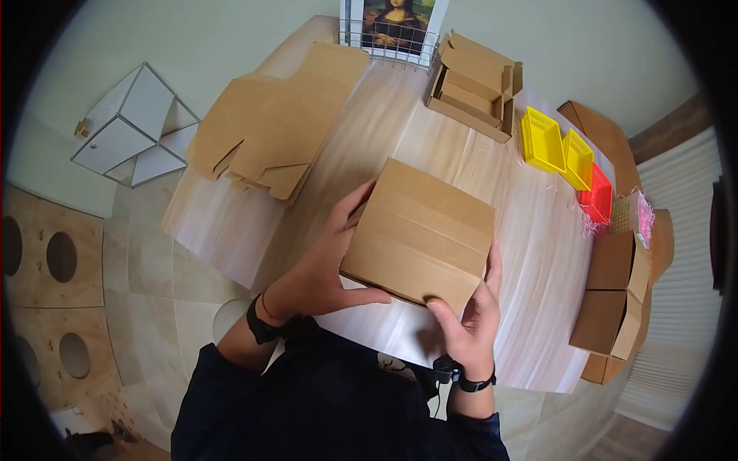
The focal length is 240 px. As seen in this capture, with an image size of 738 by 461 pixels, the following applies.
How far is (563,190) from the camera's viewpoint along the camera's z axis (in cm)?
44.9

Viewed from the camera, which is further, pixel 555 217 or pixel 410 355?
pixel 555 217

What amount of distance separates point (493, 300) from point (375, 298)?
137 millimetres

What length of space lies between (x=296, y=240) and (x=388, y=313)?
0.212 metres

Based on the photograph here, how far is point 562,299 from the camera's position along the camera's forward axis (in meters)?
0.414

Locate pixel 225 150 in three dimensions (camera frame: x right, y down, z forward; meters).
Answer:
(-0.277, -0.166, 0.387)

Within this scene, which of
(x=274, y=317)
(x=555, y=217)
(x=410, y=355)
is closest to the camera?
(x=274, y=317)

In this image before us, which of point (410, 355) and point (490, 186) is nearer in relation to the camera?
point (410, 355)

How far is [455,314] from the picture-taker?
9.79 inches

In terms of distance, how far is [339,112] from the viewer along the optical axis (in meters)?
0.449

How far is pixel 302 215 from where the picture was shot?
425mm

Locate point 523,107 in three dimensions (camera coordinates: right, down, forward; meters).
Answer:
(0.437, -0.354, 0.482)

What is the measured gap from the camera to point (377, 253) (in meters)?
0.257

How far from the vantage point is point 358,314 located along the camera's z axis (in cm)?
40.0

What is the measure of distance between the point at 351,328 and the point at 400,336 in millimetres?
90

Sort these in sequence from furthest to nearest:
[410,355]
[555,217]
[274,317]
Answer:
[555,217] > [410,355] > [274,317]

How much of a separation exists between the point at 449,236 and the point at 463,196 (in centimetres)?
5.4

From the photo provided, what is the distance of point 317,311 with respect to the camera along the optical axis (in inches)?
10.22

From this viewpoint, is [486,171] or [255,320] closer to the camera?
[255,320]

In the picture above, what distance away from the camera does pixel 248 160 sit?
0.391 metres

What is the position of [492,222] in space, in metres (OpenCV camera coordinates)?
(0.153, -0.015, 0.260)

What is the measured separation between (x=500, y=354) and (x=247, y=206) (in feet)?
1.949

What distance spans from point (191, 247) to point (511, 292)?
68.0cm
